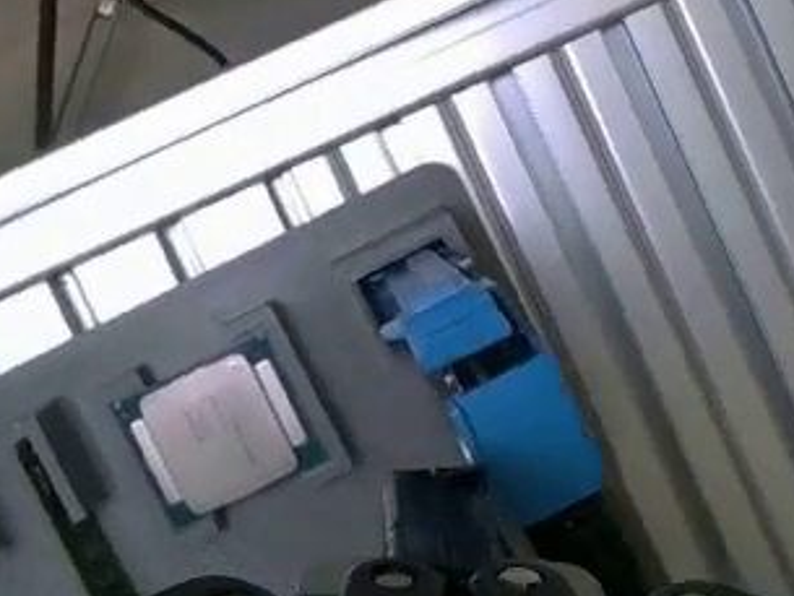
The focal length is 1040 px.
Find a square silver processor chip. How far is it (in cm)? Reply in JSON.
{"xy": [209, 433], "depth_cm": 32.0}
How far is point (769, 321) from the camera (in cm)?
34.0
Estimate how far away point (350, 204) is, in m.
0.335
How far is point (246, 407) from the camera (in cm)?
32.0
